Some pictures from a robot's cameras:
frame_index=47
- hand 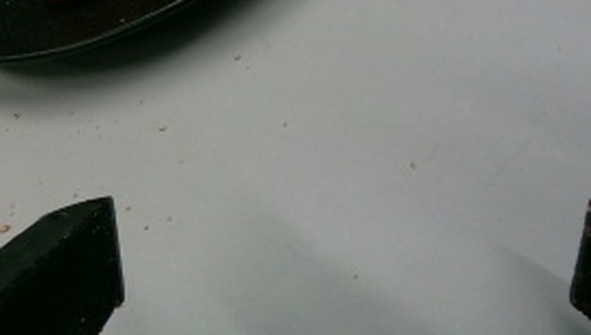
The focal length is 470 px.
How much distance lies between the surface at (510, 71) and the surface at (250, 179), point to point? 0.087m.
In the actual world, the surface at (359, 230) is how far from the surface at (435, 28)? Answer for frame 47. 0.082m.
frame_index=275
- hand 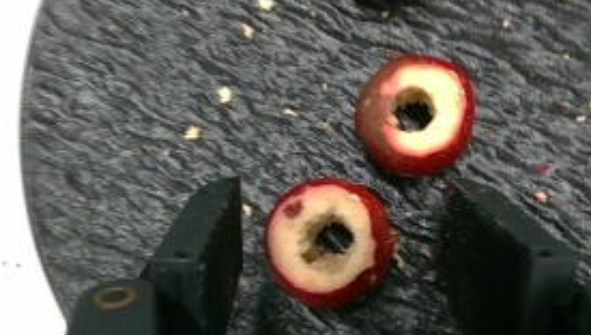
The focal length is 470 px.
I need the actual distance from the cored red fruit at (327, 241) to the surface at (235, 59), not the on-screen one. 0.061m.
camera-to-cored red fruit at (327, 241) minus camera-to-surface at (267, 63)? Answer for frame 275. -0.022m.
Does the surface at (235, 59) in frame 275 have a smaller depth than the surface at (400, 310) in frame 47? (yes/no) No.
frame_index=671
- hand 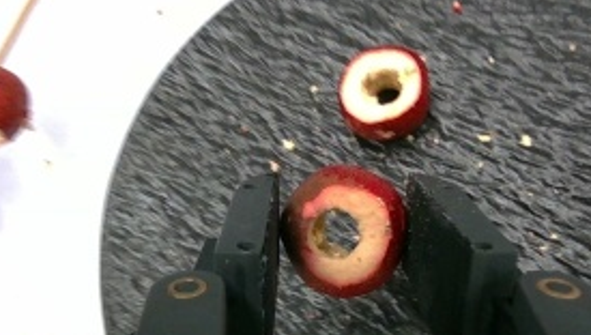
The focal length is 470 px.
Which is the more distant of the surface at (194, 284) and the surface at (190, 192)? The surface at (190, 192).
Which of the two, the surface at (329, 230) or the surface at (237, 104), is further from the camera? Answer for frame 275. The surface at (237, 104).
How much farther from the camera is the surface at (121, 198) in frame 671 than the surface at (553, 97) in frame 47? 0.044m.
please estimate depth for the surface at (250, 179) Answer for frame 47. 0.143m.
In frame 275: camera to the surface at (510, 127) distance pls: 0.120m.
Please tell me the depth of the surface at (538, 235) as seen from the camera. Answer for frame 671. 0.137m.
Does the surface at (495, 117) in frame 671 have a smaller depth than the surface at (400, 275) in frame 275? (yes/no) No.
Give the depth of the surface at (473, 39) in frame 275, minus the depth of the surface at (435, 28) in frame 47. -0.038m.
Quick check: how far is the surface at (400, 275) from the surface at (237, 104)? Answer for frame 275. 0.066m.
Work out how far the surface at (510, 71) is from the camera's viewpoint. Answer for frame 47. 0.144m.
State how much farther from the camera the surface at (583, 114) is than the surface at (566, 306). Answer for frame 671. 0.077m.
